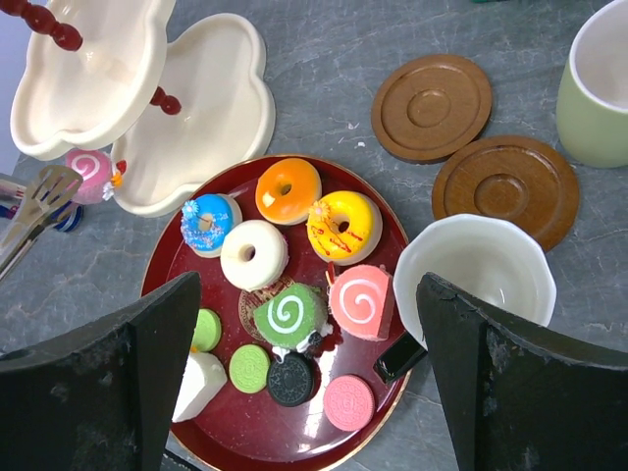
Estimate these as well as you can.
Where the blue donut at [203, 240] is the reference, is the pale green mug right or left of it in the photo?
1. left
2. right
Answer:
2
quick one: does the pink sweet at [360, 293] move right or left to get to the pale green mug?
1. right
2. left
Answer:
1
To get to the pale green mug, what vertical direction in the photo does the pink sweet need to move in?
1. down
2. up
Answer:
2
